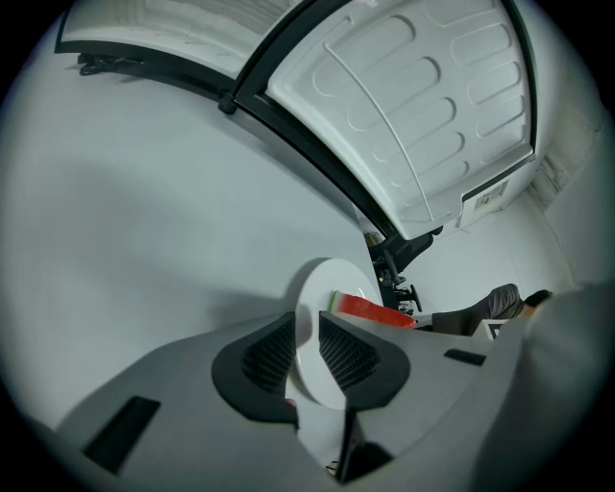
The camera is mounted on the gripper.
Prompt: Estimate how far from the lens pixel column 222, row 271 is.
[A] 4.6 cm [B] 9.1 cm
Response: B

Prompt: Can you tell if pixel column 416, row 262 is closer to the camera than pixel column 212, row 310?
[A] No [B] Yes
Response: A

Prompt: From the camera, how far is pixel column 297, row 110?
[A] 17.8 cm [B] 10.9 cm
Response: B

